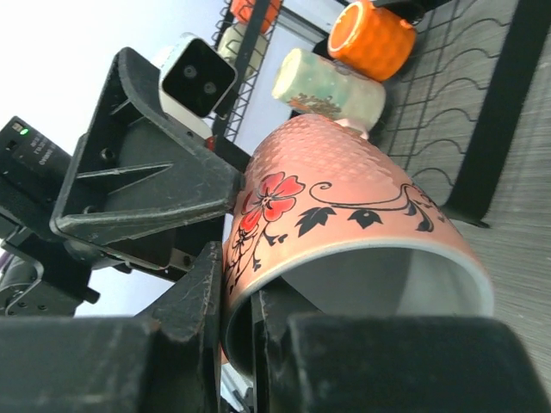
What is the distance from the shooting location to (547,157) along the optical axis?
0.35 m

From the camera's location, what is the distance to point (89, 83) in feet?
2.25

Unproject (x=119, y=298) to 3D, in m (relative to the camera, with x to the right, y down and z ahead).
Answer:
(-0.326, 0.191, 0.748)

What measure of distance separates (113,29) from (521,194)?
0.72m

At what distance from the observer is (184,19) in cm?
75.0

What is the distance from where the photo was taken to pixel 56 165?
226 mm

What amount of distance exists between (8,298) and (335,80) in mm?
441

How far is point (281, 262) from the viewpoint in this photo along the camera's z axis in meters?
0.09

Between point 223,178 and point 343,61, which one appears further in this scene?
point 343,61

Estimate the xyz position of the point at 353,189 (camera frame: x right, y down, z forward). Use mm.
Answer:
(22, -5, 109)

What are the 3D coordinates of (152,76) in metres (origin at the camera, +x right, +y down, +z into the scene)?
(-0.063, -0.067, 0.187)

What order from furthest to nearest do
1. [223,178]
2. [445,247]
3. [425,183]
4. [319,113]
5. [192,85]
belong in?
[319,113], [425,183], [192,85], [223,178], [445,247]

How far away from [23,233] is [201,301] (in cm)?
21.7

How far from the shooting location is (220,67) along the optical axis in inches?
9.82

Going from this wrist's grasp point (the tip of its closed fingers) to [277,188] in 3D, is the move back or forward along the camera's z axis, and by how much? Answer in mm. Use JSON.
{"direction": "back", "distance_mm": 25}

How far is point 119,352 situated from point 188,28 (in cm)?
83.3

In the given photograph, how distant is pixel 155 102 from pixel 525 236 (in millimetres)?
336

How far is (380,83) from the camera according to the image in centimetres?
54.8

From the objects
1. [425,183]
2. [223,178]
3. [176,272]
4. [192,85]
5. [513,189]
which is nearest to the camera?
[223,178]

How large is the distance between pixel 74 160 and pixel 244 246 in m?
0.10

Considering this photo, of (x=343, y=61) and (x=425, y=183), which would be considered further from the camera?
(x=343, y=61)

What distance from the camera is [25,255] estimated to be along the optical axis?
24.4cm

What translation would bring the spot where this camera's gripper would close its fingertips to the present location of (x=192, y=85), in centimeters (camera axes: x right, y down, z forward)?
(-4.1, -10.1, 9.9)

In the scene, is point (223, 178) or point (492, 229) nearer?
point (223, 178)

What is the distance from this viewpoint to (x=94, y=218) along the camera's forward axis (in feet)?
0.45

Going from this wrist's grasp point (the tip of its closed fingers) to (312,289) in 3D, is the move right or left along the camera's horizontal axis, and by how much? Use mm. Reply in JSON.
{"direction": "right", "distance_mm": 30}

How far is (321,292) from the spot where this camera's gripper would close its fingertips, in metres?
0.04
